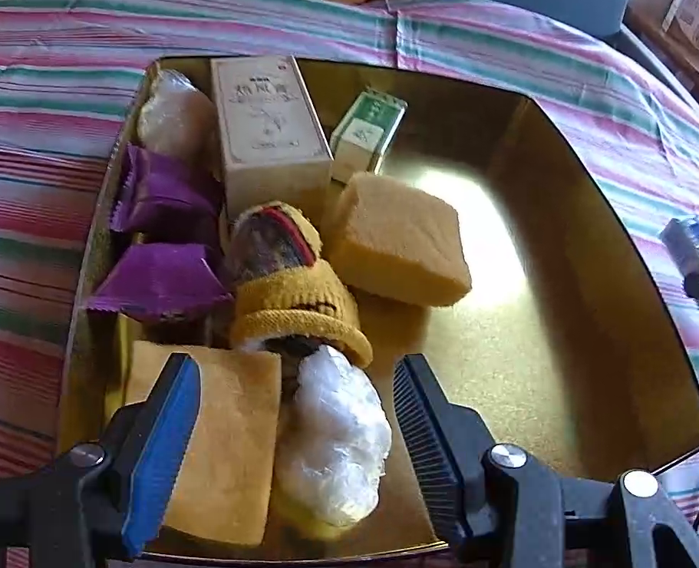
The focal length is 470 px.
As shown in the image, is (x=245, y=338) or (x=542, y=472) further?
(x=245, y=338)

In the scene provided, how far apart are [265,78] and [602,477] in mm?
287

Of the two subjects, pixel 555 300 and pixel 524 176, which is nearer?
pixel 555 300

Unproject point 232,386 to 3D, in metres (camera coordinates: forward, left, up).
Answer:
(0.164, 0.041, -0.037)

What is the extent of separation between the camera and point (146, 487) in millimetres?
76

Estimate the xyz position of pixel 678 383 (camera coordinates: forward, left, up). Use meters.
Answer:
(0.202, -0.174, -0.056)

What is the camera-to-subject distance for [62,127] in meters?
0.275

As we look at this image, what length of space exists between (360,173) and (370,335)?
0.082 m

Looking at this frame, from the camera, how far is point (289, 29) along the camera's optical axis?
40.7cm

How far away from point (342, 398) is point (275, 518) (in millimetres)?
54

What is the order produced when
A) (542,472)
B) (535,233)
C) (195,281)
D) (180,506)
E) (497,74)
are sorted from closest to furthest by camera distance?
(542,472) < (180,506) < (195,281) < (535,233) < (497,74)

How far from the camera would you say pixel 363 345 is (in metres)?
0.198

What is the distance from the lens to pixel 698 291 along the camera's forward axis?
0.937ft

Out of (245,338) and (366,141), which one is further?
(366,141)

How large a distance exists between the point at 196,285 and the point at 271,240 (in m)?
0.035

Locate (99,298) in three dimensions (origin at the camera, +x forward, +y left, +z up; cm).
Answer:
(16.7, 9.7, -0.8)

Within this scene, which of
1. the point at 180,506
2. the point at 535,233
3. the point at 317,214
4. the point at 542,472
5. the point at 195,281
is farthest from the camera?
the point at 535,233

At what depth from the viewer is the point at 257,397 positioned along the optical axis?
6.51 inches

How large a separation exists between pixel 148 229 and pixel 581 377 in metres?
0.246

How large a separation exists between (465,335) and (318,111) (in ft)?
0.591

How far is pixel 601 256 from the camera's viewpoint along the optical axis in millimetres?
264

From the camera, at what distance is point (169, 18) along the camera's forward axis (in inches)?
15.24

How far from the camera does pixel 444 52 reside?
0.445 metres
